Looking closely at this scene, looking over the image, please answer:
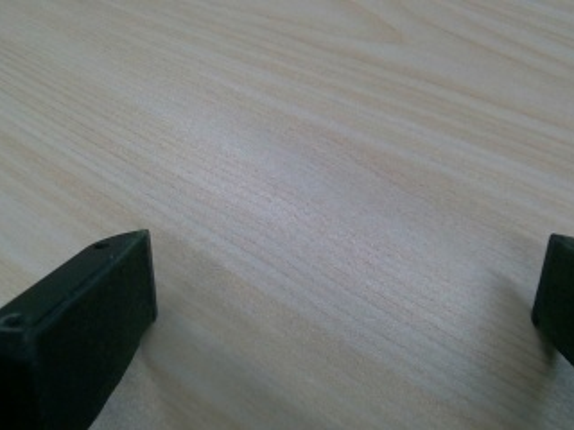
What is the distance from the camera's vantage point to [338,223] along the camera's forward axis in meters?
0.111

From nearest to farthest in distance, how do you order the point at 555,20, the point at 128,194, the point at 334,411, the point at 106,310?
the point at 106,310 < the point at 334,411 < the point at 128,194 < the point at 555,20

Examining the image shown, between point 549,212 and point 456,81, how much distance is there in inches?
2.13

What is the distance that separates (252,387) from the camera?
0.306 ft

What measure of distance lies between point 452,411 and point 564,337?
0.030 metres

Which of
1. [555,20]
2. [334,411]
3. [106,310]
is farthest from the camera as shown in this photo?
[555,20]

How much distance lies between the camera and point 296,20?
14.8 cm

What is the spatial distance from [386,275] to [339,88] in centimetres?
6.7

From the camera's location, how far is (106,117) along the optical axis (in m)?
0.130

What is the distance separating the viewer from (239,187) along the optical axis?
0.117m

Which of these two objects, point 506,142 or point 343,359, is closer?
point 343,359

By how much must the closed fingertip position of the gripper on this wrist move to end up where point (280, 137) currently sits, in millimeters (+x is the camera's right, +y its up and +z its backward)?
(-16, 31, -13)

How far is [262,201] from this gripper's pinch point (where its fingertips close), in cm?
2.3

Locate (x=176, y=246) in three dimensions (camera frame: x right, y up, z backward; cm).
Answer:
(-3.0, -0.9, -11.0)

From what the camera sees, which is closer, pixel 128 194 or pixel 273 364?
pixel 273 364

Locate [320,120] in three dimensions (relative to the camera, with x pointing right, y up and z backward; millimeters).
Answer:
(11, 31, -127)

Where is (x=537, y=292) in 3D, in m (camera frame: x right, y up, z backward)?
(0.063, -0.020, -0.094)

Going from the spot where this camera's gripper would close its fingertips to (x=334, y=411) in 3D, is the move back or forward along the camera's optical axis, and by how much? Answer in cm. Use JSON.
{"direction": "back", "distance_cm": 2.2}

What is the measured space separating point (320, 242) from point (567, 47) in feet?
0.395

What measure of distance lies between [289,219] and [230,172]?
24mm

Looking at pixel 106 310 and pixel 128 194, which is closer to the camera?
pixel 106 310

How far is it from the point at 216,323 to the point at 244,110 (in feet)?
0.227

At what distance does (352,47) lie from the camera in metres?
0.141

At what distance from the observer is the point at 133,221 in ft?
0.372

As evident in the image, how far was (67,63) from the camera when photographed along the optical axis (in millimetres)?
142

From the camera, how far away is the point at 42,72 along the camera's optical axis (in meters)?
0.141

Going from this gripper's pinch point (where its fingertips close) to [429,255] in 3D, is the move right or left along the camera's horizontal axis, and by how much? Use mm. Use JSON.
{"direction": "right", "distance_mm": 25}
